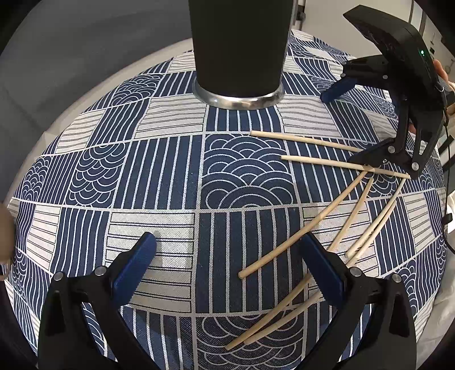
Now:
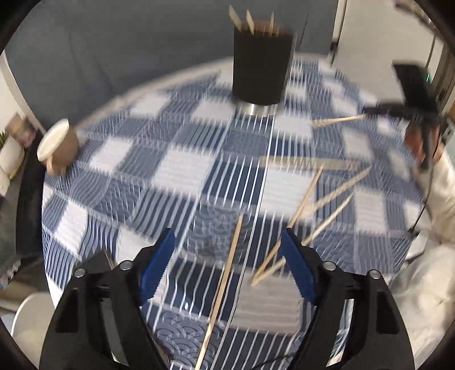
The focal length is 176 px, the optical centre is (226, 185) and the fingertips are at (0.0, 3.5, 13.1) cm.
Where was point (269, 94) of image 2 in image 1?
[261, 78]
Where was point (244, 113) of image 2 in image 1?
[225, 110]
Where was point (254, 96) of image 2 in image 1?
[234, 85]
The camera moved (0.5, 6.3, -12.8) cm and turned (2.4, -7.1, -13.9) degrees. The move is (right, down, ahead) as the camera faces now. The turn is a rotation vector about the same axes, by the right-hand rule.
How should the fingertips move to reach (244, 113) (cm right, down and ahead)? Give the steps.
Match in image 1: (225, 110)
Lens distortion: small
Without the rotation = (225, 110) rotated by (-2.4, 7.1, 13.9) degrees = (264, 122)
Parallax in x = 264 - 244 = 20 px
Pixels from centre = 264 - 226 = 38 px
Depth = (focal length · move right - pixels from centre · move ahead) / parallax = (176 · 0.5 - 38 · (-12.8)) / 20 = (88 - (-486.4)) / 20 = 574.4 / 20 = 28.7 cm
Right of the camera ≈ 3.1 cm
Down from the camera ≈ -12.5 cm
From the fingertips = (right, down, depth) - fingertips = (3.1, -12.5, 28.7) - (0.0, 3.5, 13.1) = (3.1, -16.0, 15.6) cm
Between the fingers? no
